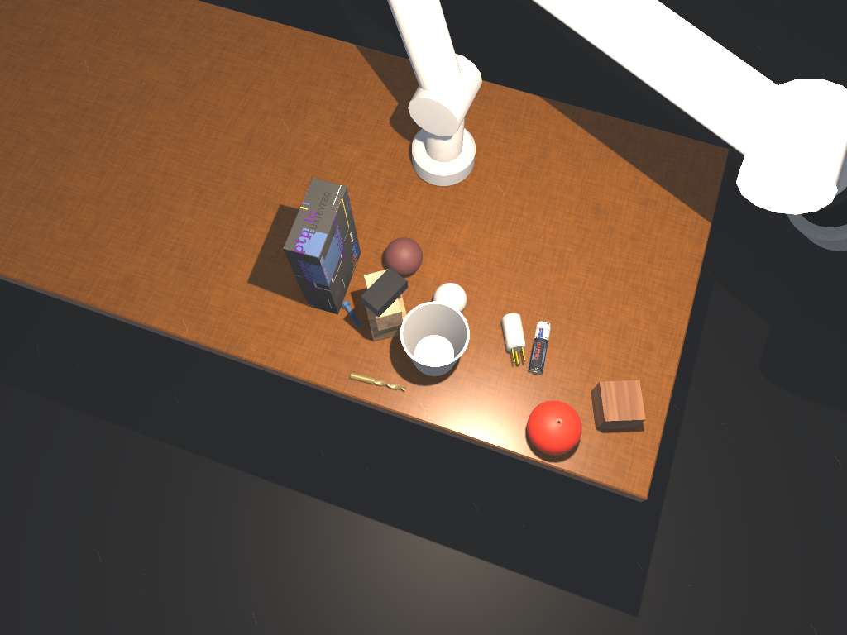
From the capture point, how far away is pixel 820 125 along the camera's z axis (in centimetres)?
48.8

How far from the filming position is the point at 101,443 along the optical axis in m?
1.626

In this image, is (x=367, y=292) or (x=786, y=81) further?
(x=786, y=81)

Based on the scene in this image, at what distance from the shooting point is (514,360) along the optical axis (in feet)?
2.812

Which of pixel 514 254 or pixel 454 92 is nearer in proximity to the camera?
pixel 454 92

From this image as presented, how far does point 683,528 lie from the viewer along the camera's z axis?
1.551m

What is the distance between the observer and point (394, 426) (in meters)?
1.636

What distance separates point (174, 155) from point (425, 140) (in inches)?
14.33

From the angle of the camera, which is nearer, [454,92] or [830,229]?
[830,229]

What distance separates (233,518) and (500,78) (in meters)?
1.378

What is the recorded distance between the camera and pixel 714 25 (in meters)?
2.051

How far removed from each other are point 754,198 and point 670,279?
39.6cm

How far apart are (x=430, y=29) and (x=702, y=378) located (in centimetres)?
123.2

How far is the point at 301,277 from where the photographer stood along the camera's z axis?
81.6cm

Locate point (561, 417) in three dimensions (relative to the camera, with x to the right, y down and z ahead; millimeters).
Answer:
(158, 115, 796)

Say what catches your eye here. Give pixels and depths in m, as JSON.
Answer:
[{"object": "box", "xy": [323, 245], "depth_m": 0.751}, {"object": "battery", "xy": [539, 347], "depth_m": 0.868}]

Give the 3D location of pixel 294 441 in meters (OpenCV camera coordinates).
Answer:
(-0.301, 0.289, 1.625)

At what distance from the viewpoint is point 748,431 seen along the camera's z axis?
1627 mm
